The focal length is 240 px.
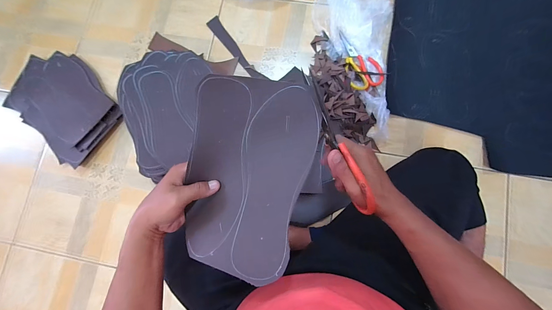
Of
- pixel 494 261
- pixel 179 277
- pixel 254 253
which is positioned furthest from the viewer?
pixel 494 261

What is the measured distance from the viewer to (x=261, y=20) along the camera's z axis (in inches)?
27.48

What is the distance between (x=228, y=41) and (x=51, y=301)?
0.816 metres

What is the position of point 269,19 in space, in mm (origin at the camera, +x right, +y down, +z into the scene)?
(-20, -389, 698)

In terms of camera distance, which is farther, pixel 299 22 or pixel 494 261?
pixel 299 22

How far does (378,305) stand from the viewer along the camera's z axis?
31.5 cm

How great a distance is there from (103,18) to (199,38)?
30.9cm

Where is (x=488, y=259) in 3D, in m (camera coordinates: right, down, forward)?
(0.487, 0.239, 0.558)

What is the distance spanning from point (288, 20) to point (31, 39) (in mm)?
731

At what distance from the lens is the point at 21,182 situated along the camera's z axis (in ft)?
2.127

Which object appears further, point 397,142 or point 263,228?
point 397,142

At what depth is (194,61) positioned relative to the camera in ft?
1.908

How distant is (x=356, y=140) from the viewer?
0.613 meters

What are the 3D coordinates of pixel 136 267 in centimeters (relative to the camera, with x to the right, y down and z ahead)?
(-18.1, 14.7, 31.7)

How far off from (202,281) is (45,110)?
63.3 centimetres

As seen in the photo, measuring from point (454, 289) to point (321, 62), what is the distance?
1.815 ft

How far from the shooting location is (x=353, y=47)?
65.1cm

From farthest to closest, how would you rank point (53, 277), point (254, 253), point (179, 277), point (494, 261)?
point (53, 277) → point (494, 261) → point (179, 277) → point (254, 253)

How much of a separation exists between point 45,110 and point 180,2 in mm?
479

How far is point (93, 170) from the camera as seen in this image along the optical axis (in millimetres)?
653

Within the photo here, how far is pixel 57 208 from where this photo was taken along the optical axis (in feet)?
2.069

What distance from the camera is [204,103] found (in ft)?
1.115

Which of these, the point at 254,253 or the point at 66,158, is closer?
the point at 254,253
